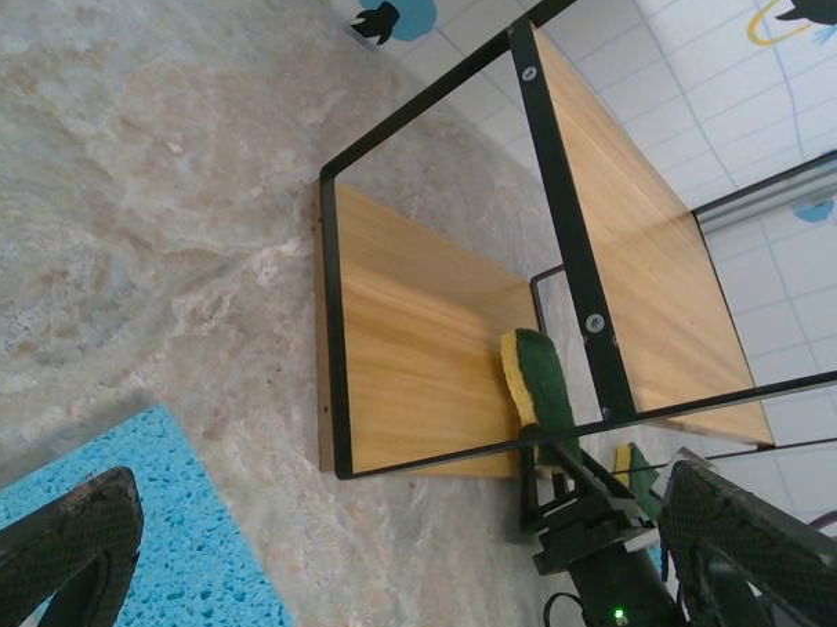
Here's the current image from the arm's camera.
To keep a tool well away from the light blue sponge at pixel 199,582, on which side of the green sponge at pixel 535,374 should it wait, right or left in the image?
Right.
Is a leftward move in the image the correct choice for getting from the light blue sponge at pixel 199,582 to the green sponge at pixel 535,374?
No.
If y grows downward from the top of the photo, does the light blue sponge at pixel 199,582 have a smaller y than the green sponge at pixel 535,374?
No.
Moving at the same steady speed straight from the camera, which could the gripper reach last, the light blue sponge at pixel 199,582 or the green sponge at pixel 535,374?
The green sponge.
